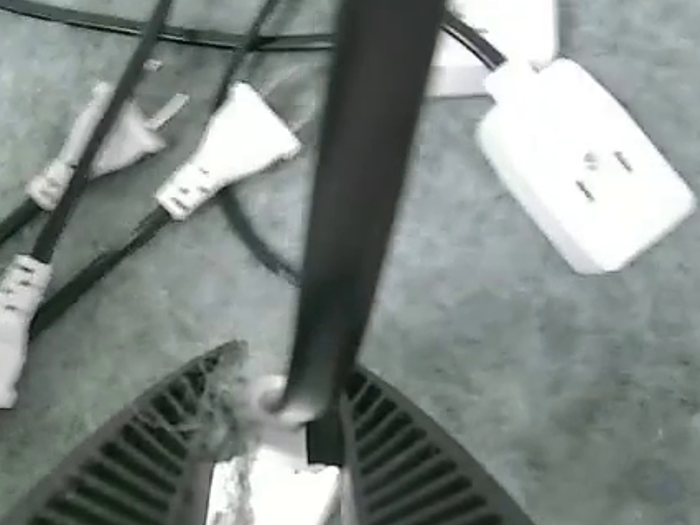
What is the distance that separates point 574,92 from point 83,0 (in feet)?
0.52

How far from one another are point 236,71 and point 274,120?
2.7 cm

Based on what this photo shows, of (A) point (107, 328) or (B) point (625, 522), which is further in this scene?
(A) point (107, 328)

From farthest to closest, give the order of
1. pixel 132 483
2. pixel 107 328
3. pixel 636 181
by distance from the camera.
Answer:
pixel 107 328, pixel 636 181, pixel 132 483

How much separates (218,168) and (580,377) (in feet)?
0.37

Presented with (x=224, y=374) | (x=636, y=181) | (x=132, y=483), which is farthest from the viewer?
(x=636, y=181)

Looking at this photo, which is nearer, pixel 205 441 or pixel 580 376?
pixel 205 441

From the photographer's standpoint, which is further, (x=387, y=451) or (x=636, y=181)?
(x=636, y=181)

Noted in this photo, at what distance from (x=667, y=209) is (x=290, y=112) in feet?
0.35

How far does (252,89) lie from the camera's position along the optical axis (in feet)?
0.70

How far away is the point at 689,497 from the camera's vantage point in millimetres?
187

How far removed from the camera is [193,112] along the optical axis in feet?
0.75

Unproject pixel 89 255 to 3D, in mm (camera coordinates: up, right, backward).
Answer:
(2, -77, -218)

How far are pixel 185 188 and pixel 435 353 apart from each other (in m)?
0.08

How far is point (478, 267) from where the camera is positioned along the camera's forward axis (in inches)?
8.10

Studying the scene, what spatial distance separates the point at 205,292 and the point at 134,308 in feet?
0.07

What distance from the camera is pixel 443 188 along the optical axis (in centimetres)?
21.2

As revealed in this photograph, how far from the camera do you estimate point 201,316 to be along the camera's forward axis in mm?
210

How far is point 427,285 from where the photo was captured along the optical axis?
0.21 metres

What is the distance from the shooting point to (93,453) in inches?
3.82

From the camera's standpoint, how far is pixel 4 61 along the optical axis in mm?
241

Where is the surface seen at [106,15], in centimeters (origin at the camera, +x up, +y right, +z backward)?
(8.0, -7.9, -23.6)

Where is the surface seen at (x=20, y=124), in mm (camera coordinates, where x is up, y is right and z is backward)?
(45, -107, -236)
